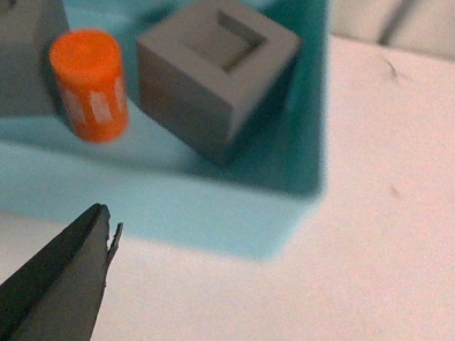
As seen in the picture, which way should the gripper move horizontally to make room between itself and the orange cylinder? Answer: Right
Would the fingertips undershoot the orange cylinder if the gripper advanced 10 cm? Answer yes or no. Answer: Yes
